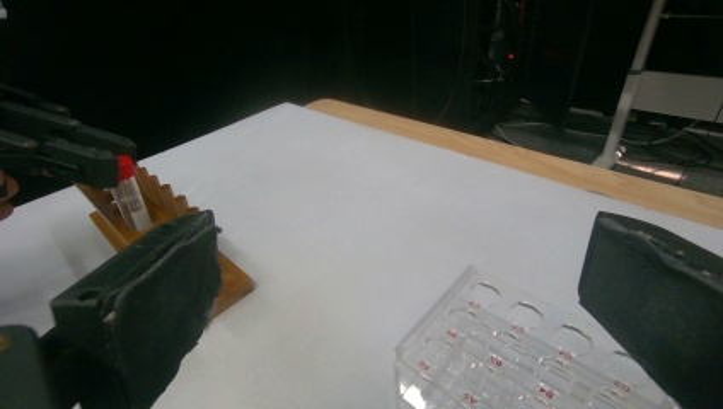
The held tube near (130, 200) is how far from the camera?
27.0 centimeters
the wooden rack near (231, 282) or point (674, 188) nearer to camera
the wooden rack near (231, 282)
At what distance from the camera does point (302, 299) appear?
31.6 centimeters
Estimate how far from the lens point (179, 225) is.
7.8 centimeters
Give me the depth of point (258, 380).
25.8 centimeters
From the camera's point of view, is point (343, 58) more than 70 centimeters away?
yes
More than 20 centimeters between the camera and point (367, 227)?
yes
